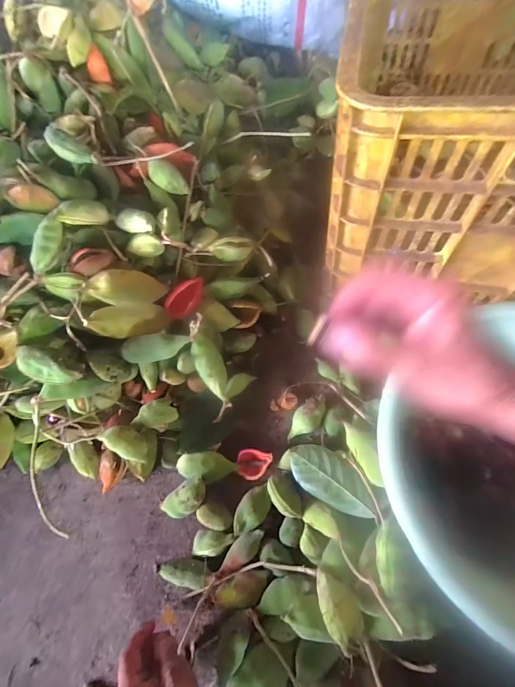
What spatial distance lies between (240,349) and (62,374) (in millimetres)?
245

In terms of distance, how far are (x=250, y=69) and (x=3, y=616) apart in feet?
3.223

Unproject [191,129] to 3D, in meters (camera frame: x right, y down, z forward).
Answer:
(-0.121, -0.390, 0.589)

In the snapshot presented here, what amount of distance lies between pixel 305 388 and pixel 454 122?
1.177 ft

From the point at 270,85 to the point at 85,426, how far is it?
0.680 m

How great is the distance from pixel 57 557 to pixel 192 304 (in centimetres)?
40.1

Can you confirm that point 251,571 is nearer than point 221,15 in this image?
Yes

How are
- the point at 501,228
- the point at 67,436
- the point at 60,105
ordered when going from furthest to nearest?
the point at 60,105, the point at 67,436, the point at 501,228

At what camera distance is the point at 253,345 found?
53.3 cm

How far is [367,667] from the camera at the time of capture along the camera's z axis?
0.342 meters

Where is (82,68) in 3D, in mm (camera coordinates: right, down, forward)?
(-281, -441, 517)

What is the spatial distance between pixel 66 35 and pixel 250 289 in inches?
18.80

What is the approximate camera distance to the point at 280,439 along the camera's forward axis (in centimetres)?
48.2

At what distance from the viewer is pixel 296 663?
369mm

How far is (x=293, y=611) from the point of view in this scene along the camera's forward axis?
0.348m

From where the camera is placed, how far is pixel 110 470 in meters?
0.459

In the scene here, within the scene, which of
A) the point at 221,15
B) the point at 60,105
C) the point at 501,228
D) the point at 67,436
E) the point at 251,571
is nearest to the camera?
the point at 501,228

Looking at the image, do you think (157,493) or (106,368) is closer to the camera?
(106,368)

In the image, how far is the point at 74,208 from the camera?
42.1cm

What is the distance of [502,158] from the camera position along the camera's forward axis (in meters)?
0.296

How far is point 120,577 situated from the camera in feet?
1.427

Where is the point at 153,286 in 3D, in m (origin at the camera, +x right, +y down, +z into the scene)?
(-0.144, -0.079, 0.448)
